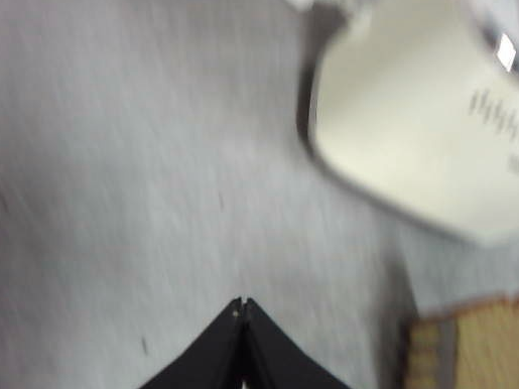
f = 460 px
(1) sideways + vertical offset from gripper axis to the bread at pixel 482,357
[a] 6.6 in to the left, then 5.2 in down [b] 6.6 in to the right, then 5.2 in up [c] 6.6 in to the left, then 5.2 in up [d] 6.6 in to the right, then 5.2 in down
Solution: [d] 6.6 in to the right, then 5.2 in down
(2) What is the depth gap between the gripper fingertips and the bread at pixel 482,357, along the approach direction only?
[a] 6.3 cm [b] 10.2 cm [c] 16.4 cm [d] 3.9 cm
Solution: [c] 16.4 cm
